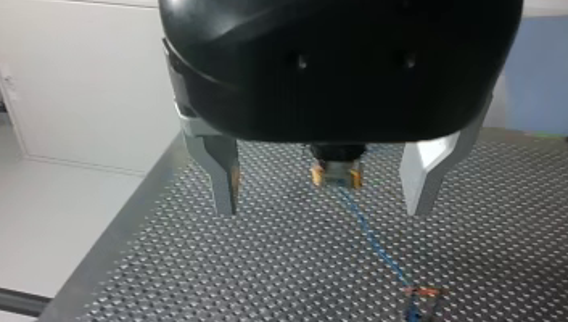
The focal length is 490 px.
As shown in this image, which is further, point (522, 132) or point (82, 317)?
point (522, 132)

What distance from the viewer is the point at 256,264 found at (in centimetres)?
70.5

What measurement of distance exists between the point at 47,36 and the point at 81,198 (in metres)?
0.60

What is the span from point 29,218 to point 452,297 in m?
1.63

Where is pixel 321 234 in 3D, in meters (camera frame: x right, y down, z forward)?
(0.058, 0.115, 0.760)

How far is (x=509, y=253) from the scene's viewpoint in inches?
28.96

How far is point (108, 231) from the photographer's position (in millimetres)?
754

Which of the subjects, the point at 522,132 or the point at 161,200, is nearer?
the point at 161,200

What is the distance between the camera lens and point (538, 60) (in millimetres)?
1075

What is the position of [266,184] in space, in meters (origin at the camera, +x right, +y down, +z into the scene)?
(-0.031, 0.041, 0.863)

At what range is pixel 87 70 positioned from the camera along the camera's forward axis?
1.76m

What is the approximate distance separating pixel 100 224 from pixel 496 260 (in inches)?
56.73

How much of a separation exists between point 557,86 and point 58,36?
1.53m

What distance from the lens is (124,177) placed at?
6.592 ft

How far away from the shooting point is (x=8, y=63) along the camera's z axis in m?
1.82

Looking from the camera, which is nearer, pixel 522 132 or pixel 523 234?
pixel 523 234

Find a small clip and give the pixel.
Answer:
(422,292)

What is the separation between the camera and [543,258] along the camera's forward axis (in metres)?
0.73
